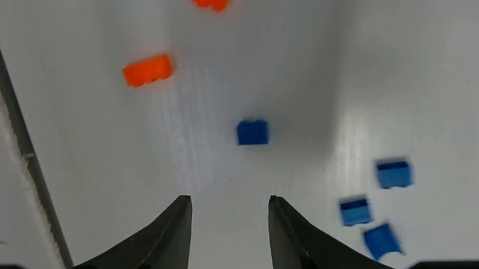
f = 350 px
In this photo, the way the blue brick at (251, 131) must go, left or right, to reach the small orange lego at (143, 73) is left.
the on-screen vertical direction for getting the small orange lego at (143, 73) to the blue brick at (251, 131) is down
